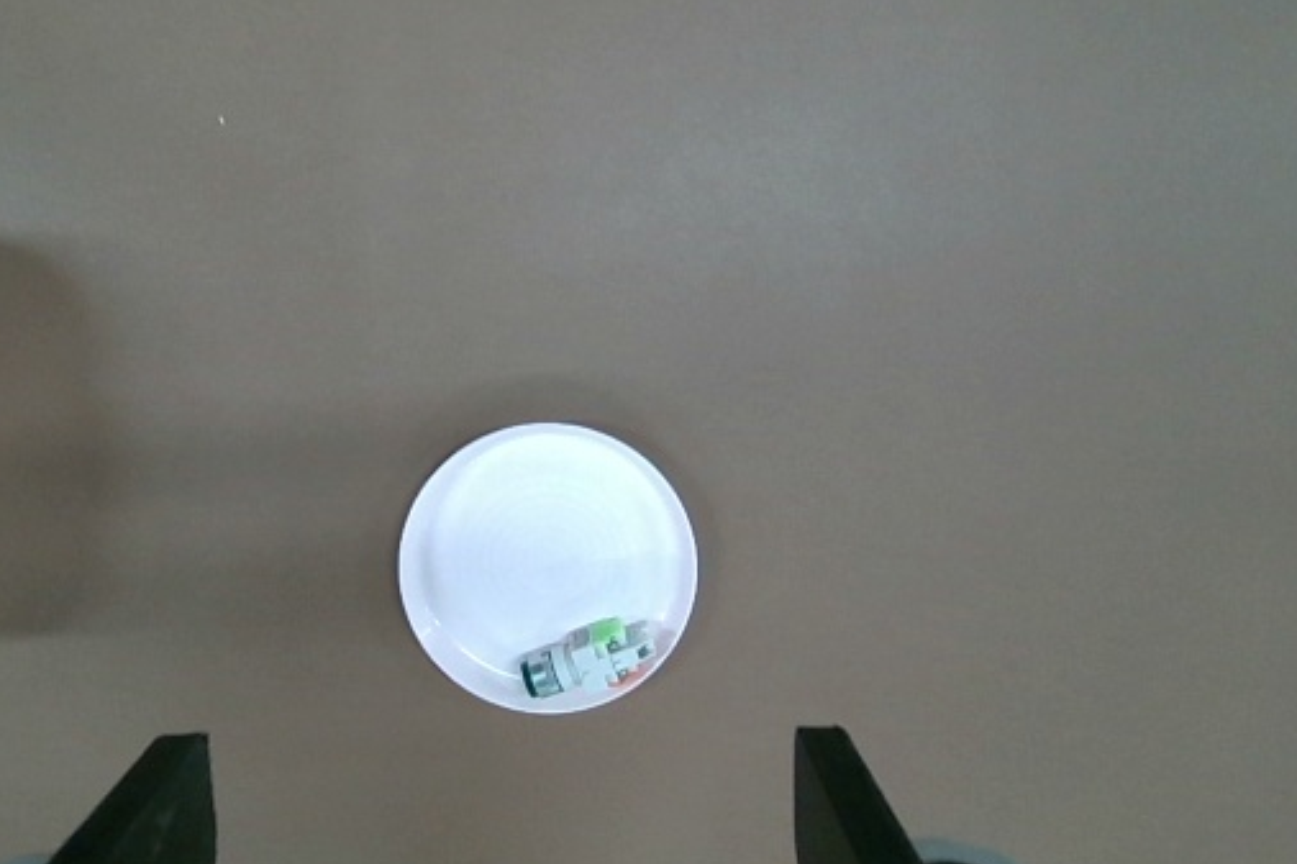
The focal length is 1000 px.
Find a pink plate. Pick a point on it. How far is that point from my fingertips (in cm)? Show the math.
Where the fingertips would meet: pixel (504, 750), depth ≈ 16.4 cm
Pink plate: pixel (488, 539), depth ≈ 62.5 cm
Forward = object depth - fingertip depth = 62.5 - 16.4 = 46.1 cm
Right of the fingertips ≈ -4.0 cm
Down from the fingertips ≈ 3.5 cm
Straight-line distance = sqrt(forward^2 + right^2 + down^2) = sqrt(46.1^2 + (-4.0)^2 + 3.5^2) = 46.4 cm
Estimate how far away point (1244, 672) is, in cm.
62.7
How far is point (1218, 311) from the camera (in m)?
0.603
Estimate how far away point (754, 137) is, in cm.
59.5
